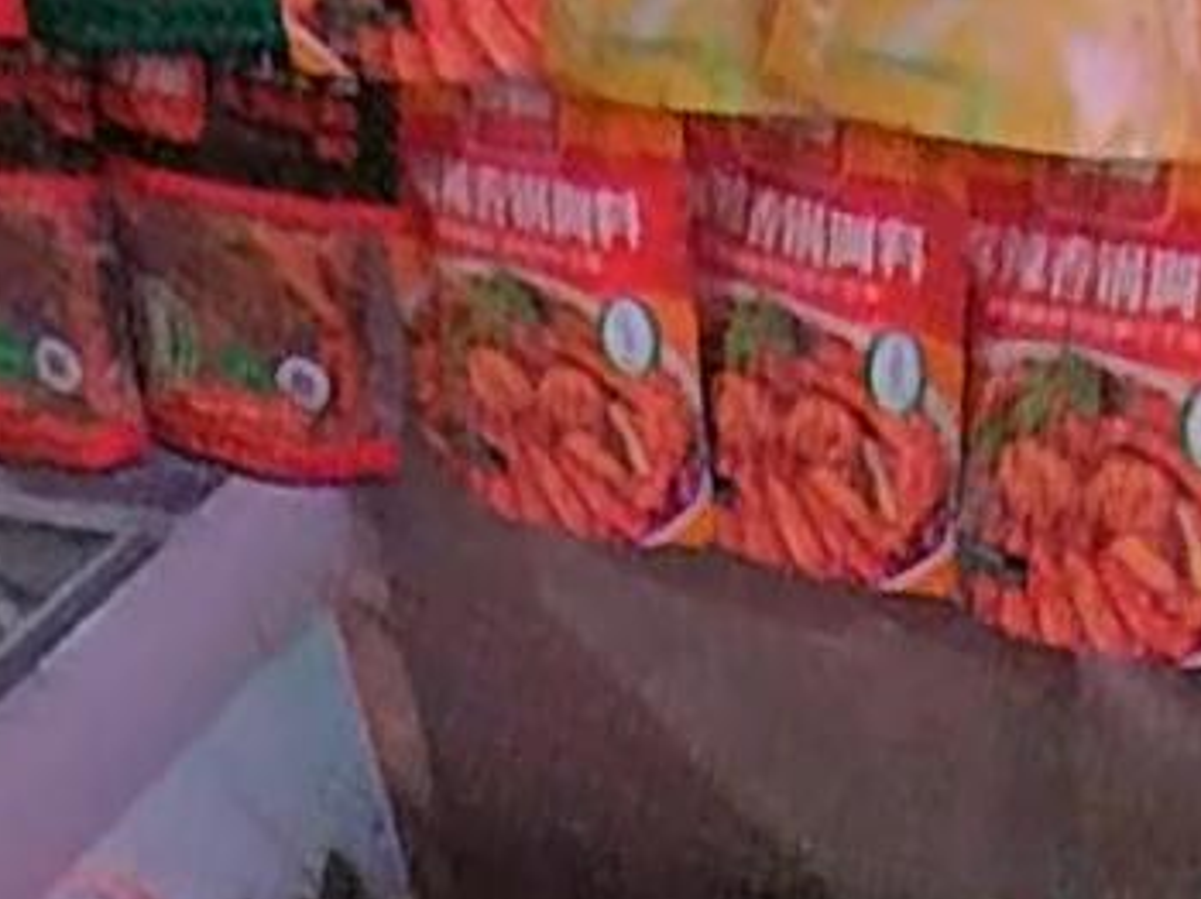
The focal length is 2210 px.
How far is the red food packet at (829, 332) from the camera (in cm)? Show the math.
Edge pixels: (826, 125), (826, 584)
True span ≈ 21.3 cm
Apparent span = 584 - 125 = 459 px
Distance = focal length × true span / apparent span = 2210 × 21.3 / 459 = 102.6 cm
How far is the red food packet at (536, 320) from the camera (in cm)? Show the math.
Edge pixels: (545, 91), (565, 535)
True span ≈ 21.6 cm
Apparent span = √((565 - 545)² + (535 - 91)²) = 444 px
Distance = focal length × true span / apparent span = 2210 × 21.6 / 444 = 107.5 cm
